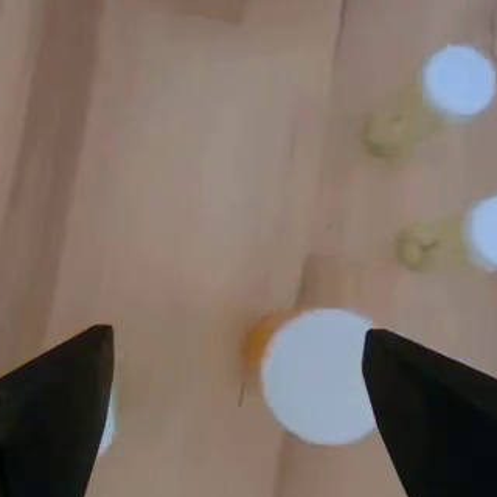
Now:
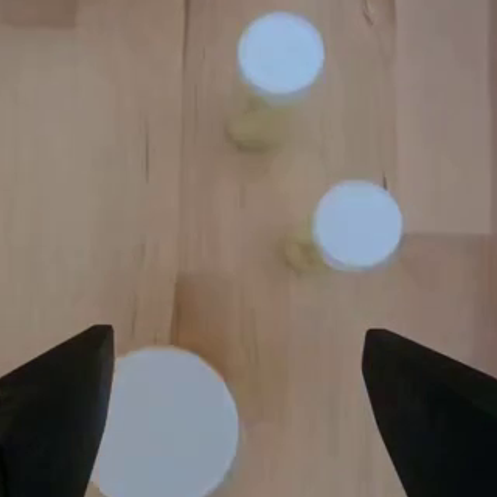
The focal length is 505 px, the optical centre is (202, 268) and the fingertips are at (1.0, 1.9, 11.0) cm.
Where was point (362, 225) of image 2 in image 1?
out of view
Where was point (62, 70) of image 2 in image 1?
[225, 64]
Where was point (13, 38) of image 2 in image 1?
[184, 28]
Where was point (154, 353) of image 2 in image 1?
[321, 314]
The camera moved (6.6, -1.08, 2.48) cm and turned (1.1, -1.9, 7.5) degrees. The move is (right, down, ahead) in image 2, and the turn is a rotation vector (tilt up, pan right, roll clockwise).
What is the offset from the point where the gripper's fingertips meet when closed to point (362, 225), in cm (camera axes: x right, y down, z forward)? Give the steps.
Same point in image 1: out of view, so can't triangulate
Depth ≈ 15.1 cm
Right of the camera = (x − centre x) × depth / focal length = (362 − 202) × 15.1 / 505 = 4.8 cm
Down from the camera = (y − centre y) × depth / focal length = (225 − 268) × 15.1 / 505 = -1.3 cm
Offset = (right, down, depth) − fingertips = (4.8, -1.3, 15.1) − (1.0, 1.9, 11.0) = (3.8, -3.2, 4.1) cm
Would the fingertips close on that exact spot? no
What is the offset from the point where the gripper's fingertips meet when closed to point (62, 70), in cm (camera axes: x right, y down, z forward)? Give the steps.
Same point in image 1: (225, 64)
Lens distortion: small
Without the rotation = (225, 64) rotated by (-1.1, 1.9, -7.5) degrees = (215, 73)
Shift in x = 215 − 62 = 153 px
Pixels from centre = 215 − 202 = 13 px
Depth = (focal length × move right − pixels from centre × move ahead) / shift = (505 × 6.6 − 13 × 2.48) / 153 = (3333 − 32.24) / 153 = 3300.76 / 153 = 21.6 cm
Right of the camera = (x − centre x) × depth / focal length = (62 − 202) × 21.6 / 505 = -6.0 cm
Down from the camera = (y − centre y) × depth / focal length = (70 − 268) × 21.6 / 505 = -8.5 cm
Offset = (right, down, depth) − fingertips = (-6.0, -8.5, 21.6) − (1.0, 1.9, 11.0) = (-7.0, -10.4, 10.6) cm
Would the fingertips close on that exact spot? no
